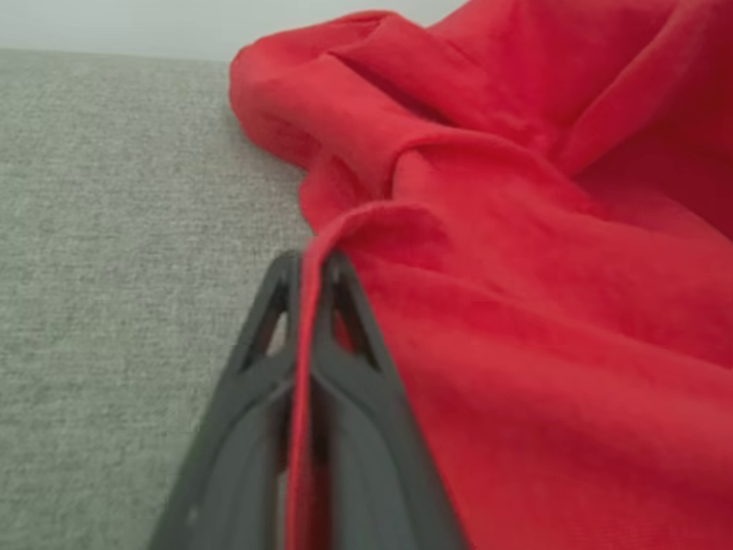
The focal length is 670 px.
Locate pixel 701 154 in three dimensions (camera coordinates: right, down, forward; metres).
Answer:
(0.082, -0.030, 0.169)

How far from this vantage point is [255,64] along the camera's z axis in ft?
0.594

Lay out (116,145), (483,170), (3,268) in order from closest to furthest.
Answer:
(3,268)
(483,170)
(116,145)

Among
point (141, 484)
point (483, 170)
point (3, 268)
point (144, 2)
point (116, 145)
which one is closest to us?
point (141, 484)

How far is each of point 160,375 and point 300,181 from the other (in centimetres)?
7.6

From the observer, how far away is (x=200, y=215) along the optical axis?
0.161m

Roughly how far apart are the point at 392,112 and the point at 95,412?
0.100 meters

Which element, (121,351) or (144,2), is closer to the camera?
(121,351)

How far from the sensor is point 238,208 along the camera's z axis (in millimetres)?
166

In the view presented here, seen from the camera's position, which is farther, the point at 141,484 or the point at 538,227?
the point at 538,227

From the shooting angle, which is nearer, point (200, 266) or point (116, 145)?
point (200, 266)

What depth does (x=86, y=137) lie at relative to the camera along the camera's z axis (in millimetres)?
184

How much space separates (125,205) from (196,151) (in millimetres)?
33

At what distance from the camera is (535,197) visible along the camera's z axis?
0.531ft

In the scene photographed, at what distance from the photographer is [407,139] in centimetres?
15.3

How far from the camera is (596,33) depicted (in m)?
0.166

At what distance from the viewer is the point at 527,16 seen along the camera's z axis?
0.570 feet

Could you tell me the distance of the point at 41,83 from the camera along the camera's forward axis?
0.213 m

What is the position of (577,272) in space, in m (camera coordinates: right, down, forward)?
(0.045, -0.001, 0.147)

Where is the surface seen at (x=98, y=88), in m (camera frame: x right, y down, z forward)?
(-0.091, -0.064, 0.215)

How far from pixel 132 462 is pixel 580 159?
0.128m

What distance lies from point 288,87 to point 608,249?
88mm

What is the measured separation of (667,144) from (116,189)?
0.140 m
